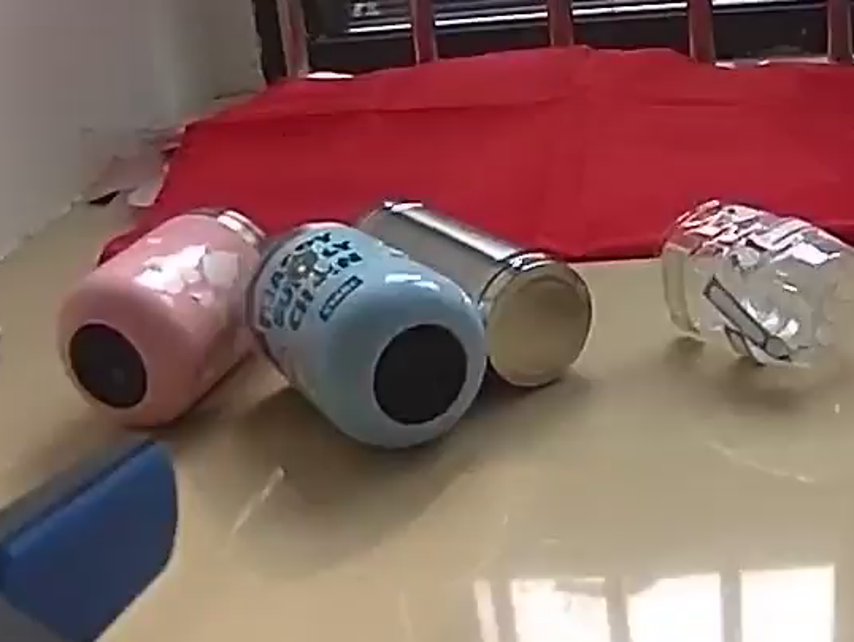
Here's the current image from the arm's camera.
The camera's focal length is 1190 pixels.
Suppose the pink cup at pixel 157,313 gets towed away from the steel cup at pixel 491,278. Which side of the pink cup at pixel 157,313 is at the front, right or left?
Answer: left
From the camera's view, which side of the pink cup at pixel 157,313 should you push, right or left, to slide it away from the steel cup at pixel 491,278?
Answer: right
